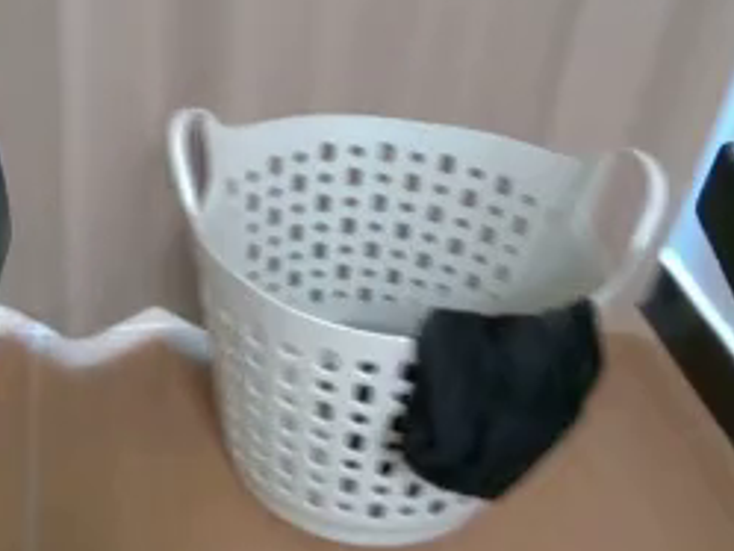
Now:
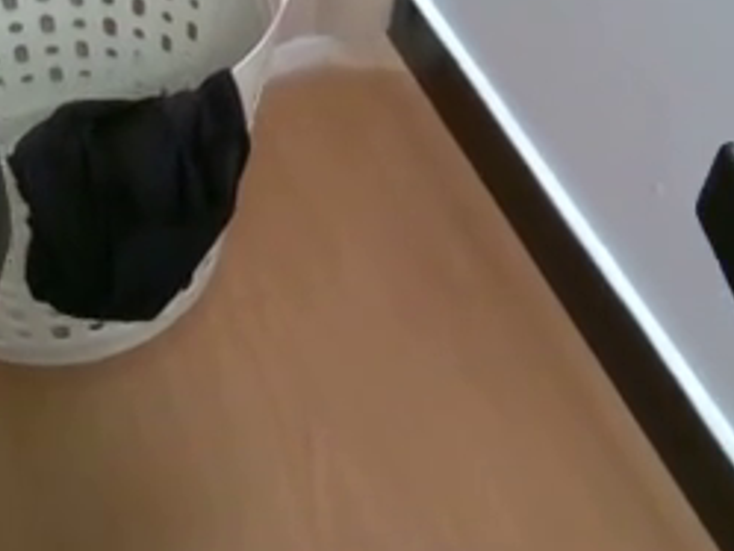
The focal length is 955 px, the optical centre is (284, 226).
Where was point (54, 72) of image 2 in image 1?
[364, 292]
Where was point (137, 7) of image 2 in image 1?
[453, 247]
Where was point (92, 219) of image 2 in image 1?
[475, 398]
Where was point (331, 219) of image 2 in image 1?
[594, 461]
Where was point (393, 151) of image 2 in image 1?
[649, 411]
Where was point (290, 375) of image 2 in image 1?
out of view
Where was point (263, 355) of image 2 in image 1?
out of view
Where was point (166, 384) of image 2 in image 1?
out of view
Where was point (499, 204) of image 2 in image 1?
out of view
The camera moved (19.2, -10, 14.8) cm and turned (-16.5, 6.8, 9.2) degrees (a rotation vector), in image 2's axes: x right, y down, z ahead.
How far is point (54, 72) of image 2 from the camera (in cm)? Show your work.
Match in image 1: (364, 292)
Lens distortion: small
With the camera's turn undone = (364, 292) rotated by (16.5, -6.8, -9.2) degrees = (238, 10)
Shift in x = 238 - 54 = 184 px
Pixels from centre = 238 - 284 = -46 px
Depth = (focal length · move right - pixels from centre · move ahead) / shift = (955 · 19.2 - (-46) · 14.8) / 184 = (18336 - (-680.8)) / 184 = 19016.8 / 184 = 103.4 cm
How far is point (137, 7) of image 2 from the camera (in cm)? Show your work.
Match in image 1: (453, 247)
Lens distortion: small
With the camera's turn undone = (453, 247) rotated by (16.5, -6.8, -9.2) degrees = (321, -51)
Shift in x = 321 - 137 = 184 px
Pixels from centre = 321 - 284 = 37 px
Depth = (focal length · move right - pixels from centre · move ahead) / shift = (955 · 19.2 - 37 · 14.8) / 184 = (18336 - 547.6) / 184 = 17788.4 / 184 = 96.7 cm
